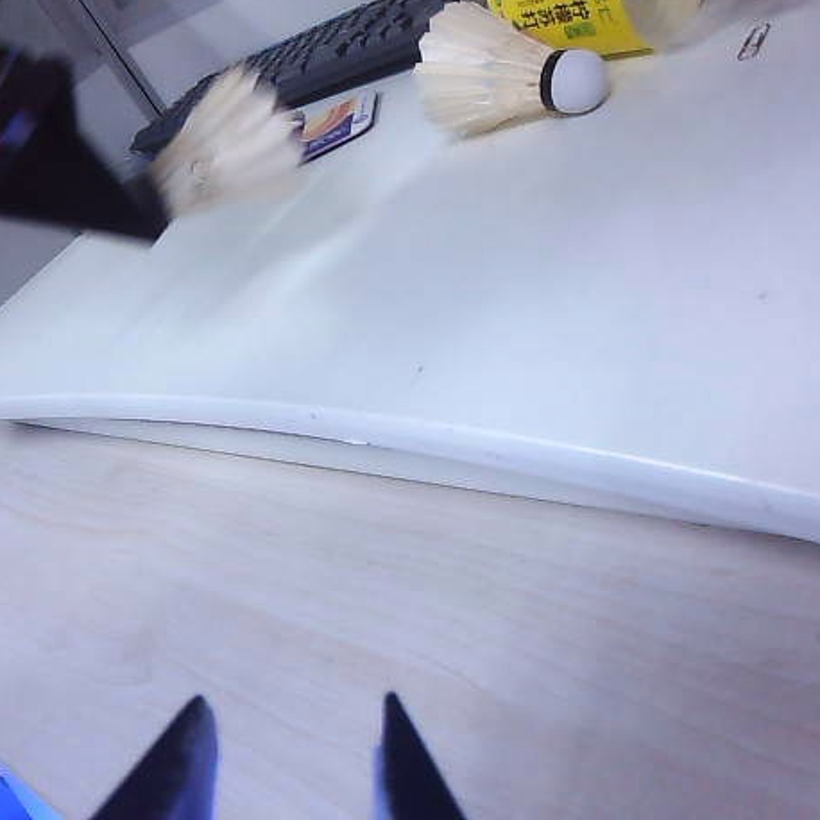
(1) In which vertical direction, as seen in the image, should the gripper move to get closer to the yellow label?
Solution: Up
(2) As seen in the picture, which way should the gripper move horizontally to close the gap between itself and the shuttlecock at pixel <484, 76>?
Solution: Right
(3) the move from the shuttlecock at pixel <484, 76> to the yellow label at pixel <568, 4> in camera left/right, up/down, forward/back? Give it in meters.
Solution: Right: 0.039 m, up: 0.034 m, forward: 0.002 m
